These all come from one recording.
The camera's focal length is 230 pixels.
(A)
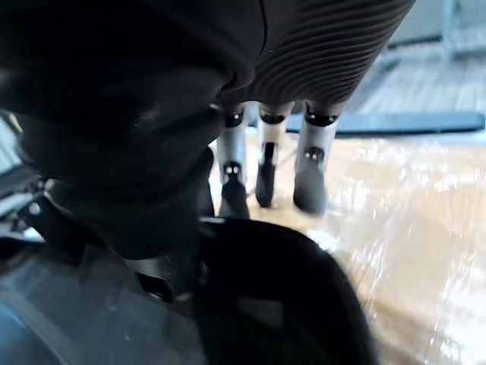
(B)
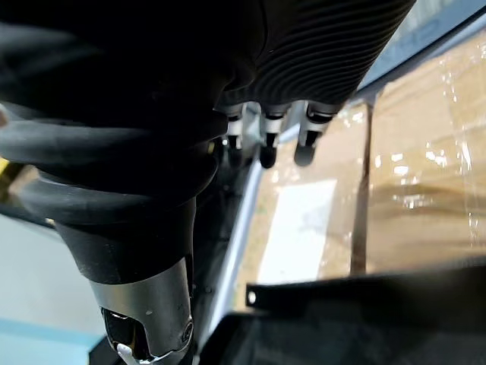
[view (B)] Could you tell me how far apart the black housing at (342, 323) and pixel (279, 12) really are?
roughly 17.0 centimetres
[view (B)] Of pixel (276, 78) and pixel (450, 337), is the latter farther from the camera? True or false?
true
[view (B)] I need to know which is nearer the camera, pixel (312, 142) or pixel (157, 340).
pixel (157, 340)
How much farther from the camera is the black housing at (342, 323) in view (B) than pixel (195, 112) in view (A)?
8.4 centimetres
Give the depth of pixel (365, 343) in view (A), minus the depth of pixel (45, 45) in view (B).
7.4 centimetres
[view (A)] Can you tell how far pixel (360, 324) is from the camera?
roughly 11.8 centimetres
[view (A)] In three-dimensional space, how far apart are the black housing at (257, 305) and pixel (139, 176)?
roughly 11.6 centimetres
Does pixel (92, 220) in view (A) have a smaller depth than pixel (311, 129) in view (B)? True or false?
true
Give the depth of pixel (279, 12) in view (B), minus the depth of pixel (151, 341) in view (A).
-7.9 centimetres
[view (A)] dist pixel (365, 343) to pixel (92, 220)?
roughly 13.4 centimetres
